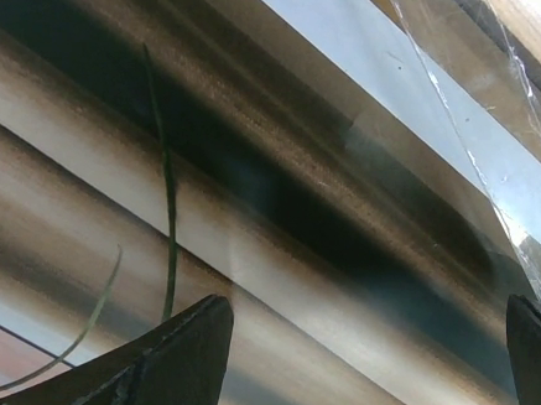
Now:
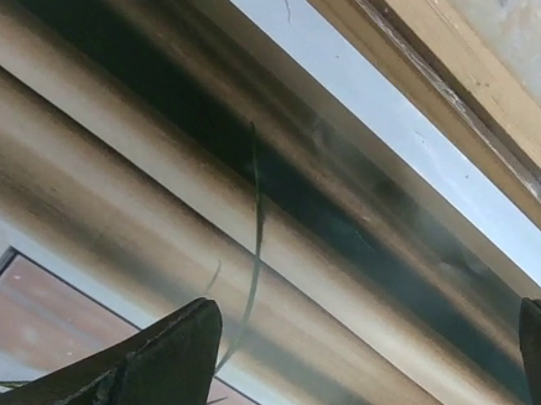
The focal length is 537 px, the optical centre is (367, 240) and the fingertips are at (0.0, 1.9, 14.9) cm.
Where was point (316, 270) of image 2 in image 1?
[257, 257]
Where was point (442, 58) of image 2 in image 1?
out of view
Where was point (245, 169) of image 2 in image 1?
[141, 114]
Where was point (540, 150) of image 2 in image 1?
out of view
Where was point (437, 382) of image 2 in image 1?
[433, 401]
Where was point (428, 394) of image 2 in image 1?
out of view
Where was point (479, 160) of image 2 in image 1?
[486, 94]
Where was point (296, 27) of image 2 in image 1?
out of view
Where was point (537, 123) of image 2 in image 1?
out of view
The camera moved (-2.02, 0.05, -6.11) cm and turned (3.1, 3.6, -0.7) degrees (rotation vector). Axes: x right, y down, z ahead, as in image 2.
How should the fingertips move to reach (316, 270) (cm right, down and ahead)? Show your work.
Match in image 1: (257, 257)
Lens distortion: small
With the camera's turn undone = (257, 257) rotated by (-3.1, -3.6, 0.7) degrees = (221, 285)
Disparity in x = 221 - 316 = -95 px
Pixels from centre = 221 - 367 = -146 px
Depth = (focal length × move right - pixels from centre × move ahead) / disparity = (537 × (-2.02) - (-146) × (-6.11)) / (-95) = (-1084.74 - 892.06) / (-95) = -1976.8 / (-95) = 20.8 cm
Right of the camera = (x - centre x) × depth / focal length = (316 - 367) × 20.8 / 537 = -2.0 cm
Down from the camera = (y - centre y) × depth / focal length = (270 - 240) × 20.8 / 537 = 1.2 cm
Offset = (right, down, depth) - fingertips = (-2.0, 1.2, 20.8) - (0.0, 1.9, 14.9) = (-2.0, -0.7, 5.9) cm
Is that point where the fingertips would close? no
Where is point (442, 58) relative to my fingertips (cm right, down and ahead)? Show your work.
Match in image 1: out of view, so can't triangulate
Depth by eye ≈ 17.5 cm
Right of the camera = (x - centre x) × depth / focal length = (442 - 367) × 17.5 / 537 = 2.4 cm
Down from the camera = (y - centre y) × depth / focal length = (58 - 240) × 17.5 / 537 = -5.9 cm
Offset = (right, down, depth) - fingertips = (2.4, -5.9, 17.5) - (0.0, 1.9, 14.9) = (2.4, -7.8, 2.6) cm
Is that point where the fingertips would close? no
